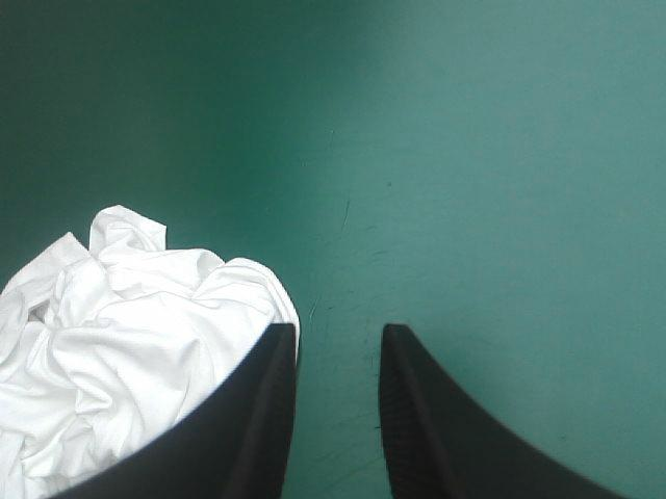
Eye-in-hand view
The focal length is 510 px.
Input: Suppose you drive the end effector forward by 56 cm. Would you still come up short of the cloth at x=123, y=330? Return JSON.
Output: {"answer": false}
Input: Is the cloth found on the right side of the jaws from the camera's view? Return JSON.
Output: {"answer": false}
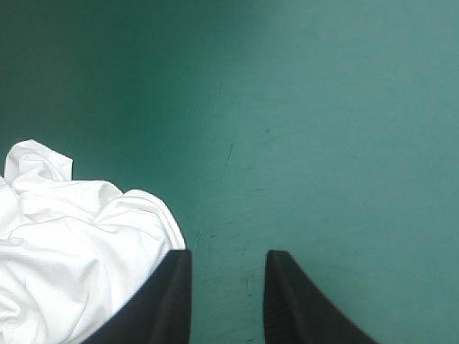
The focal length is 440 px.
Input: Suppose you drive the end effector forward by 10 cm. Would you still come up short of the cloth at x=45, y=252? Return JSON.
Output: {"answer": true}
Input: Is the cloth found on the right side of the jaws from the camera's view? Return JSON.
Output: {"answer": false}
